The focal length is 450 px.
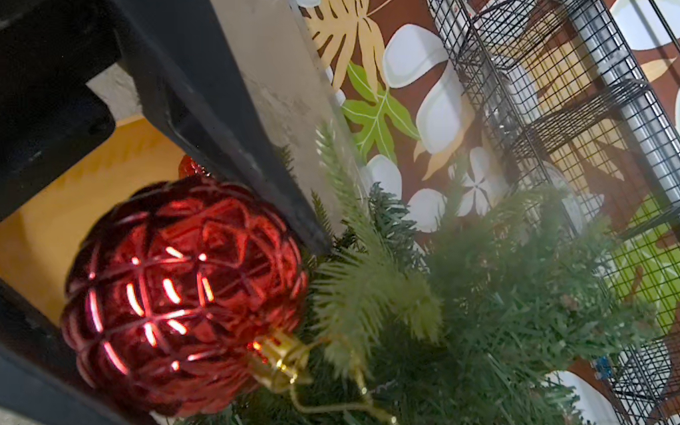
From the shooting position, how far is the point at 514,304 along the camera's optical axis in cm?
19.1

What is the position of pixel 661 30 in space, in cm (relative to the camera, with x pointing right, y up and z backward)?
(33.0, 17.4, -40.9)

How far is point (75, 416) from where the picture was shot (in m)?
0.101

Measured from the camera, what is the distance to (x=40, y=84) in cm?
12.2

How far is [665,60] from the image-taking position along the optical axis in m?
0.410

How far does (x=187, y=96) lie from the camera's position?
111mm

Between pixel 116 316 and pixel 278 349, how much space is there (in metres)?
0.033

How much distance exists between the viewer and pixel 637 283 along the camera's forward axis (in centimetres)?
46.0

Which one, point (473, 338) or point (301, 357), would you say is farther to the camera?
point (473, 338)

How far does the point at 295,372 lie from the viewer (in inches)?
4.07

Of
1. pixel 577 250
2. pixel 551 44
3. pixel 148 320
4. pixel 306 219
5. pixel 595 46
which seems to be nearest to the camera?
pixel 148 320

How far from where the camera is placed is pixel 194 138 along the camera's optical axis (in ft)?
0.470

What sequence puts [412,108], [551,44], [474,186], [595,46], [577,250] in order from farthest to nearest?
[412,108] → [474,186] → [551,44] → [595,46] → [577,250]

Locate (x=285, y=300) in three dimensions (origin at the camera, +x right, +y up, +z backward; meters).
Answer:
(-0.012, -0.019, -0.111)

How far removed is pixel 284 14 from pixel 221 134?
28.33 inches

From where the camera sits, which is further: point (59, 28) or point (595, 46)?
point (595, 46)

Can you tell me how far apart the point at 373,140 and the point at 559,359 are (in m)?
0.584

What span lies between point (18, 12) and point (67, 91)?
0.044m

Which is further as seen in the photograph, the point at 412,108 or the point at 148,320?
the point at 412,108

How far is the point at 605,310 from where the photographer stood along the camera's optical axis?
16.3 centimetres

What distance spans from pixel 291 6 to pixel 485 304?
2.334ft

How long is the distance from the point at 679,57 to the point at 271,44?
55.5 cm

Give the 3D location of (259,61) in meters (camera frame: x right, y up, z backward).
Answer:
(-0.113, 0.211, -0.689)
